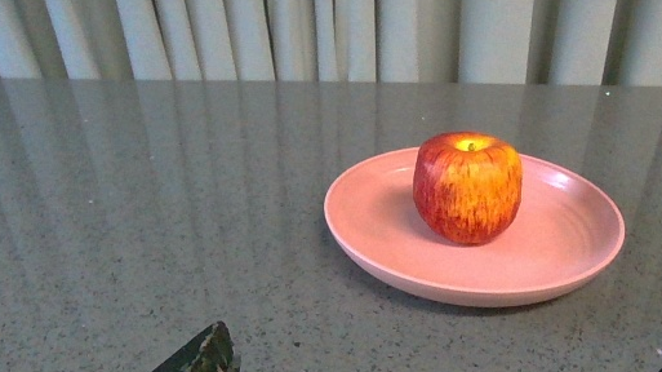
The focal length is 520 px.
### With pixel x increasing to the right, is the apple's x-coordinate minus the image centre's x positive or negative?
positive

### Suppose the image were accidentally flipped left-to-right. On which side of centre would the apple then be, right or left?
left

